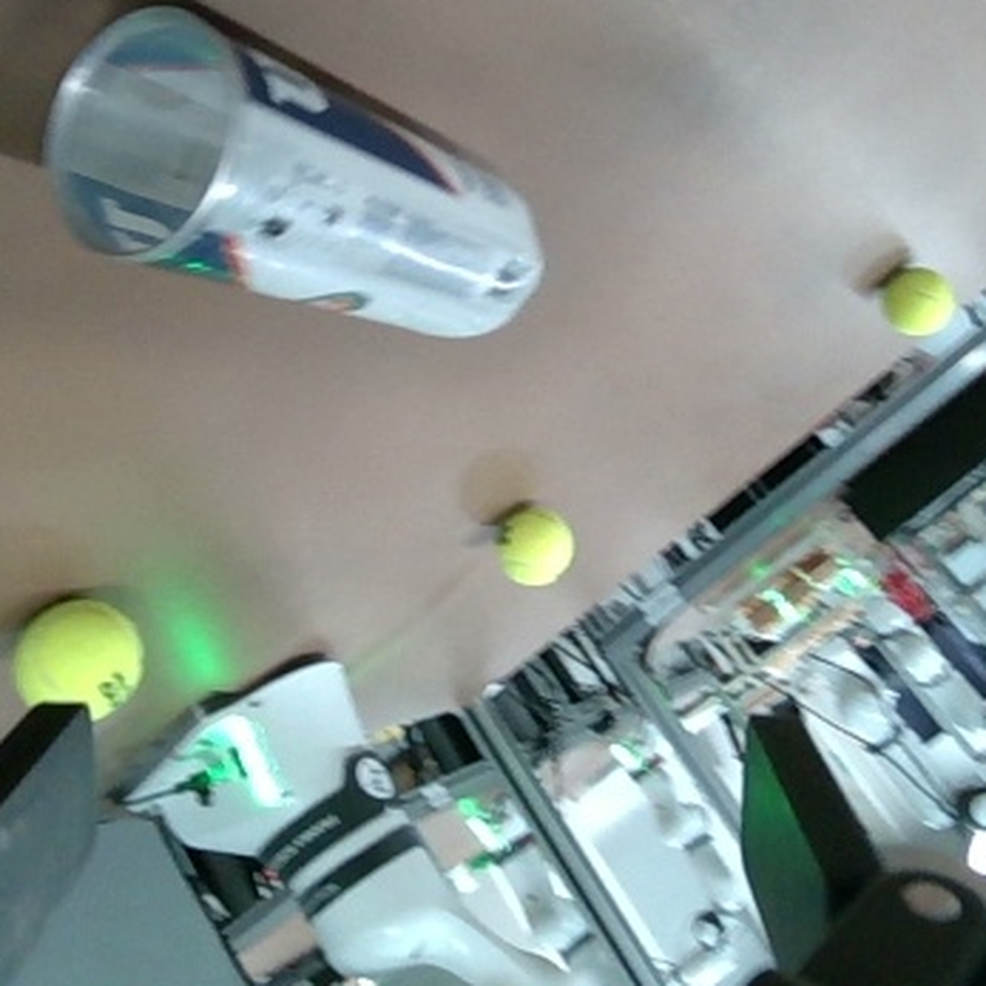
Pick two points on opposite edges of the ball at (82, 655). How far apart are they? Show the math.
Physical size ≈ 6.6 cm
Endpoints: (17, 642), (139, 667)
Size in pixels = √((139 − 17)² + (667 − 642)²) = 125 px
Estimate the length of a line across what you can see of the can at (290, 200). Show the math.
Physical size ≈ 7.2 cm
Endpoints: (248, 287), (343, 93)
Size in pixels = √((343 − 248)² + (287 − 93)²) = 216 px
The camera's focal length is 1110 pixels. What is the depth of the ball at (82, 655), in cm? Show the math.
Distance from the camera = focal length × physical size / size in pixels = 1110 × 6.6 / 125 = 58.6 cm
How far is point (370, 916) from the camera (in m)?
0.869
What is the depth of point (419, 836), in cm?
92.9
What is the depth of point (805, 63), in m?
0.624
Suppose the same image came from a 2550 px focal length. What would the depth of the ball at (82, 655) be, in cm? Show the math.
Distance from the camera = focal length × physical size / size in pixels = 2550 × 6.6 / 125 = 134.6 cm
